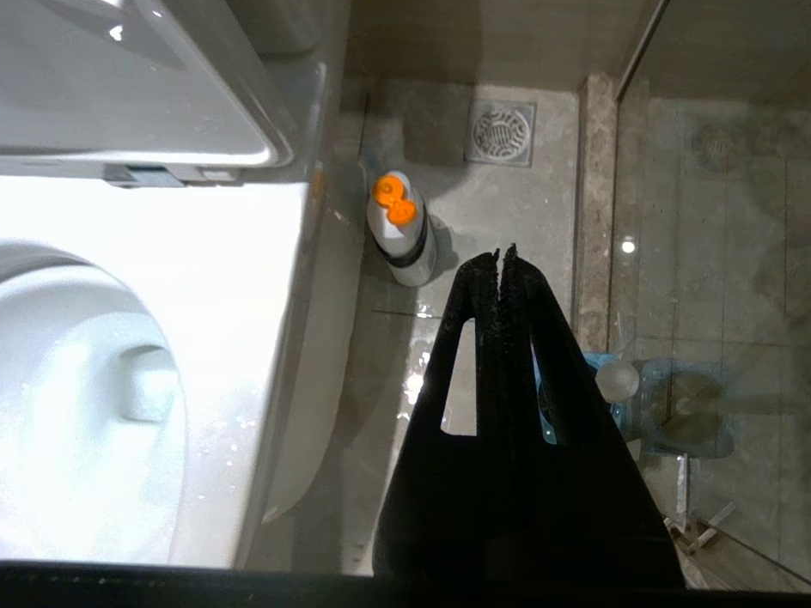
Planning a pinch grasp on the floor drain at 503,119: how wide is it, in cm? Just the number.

9.5

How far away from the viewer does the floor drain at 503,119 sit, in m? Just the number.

0.826

